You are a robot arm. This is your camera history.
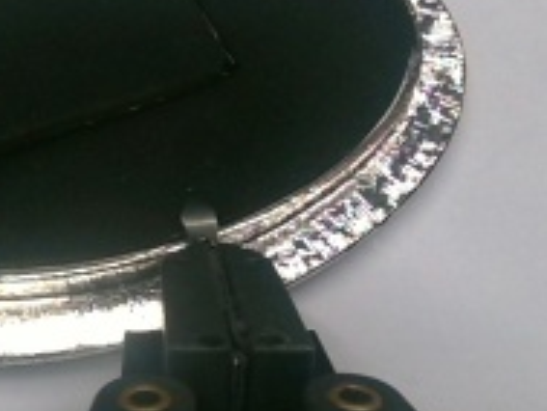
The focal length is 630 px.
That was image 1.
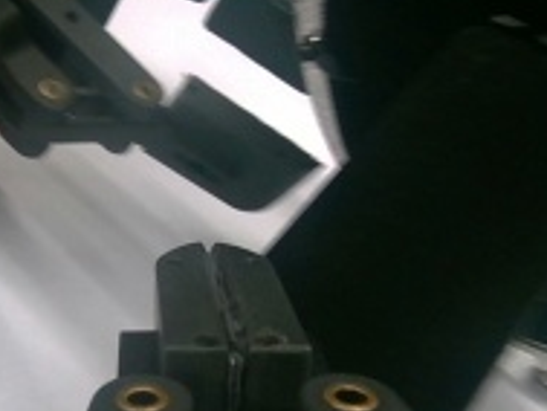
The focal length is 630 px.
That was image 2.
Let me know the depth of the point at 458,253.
Maybe 0.111 meters.
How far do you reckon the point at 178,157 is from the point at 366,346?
approx 0.079 meters
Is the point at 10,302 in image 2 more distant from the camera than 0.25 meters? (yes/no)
no
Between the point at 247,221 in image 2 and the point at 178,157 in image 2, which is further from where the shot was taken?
Farther: the point at 247,221 in image 2
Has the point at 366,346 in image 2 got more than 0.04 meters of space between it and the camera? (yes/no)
yes
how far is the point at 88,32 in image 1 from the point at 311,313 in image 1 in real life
About 0.080 meters.
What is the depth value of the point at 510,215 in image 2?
Close to 0.130 meters.
